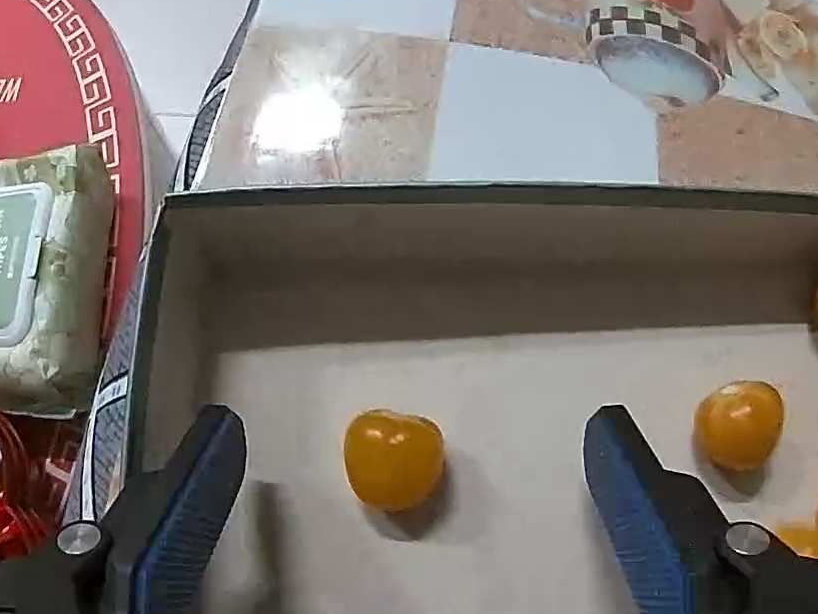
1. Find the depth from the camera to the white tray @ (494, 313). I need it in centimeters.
14.7
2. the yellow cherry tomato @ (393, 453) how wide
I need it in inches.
0.8
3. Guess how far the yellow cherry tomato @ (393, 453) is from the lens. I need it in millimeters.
120
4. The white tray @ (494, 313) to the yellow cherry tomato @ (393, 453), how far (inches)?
1.7
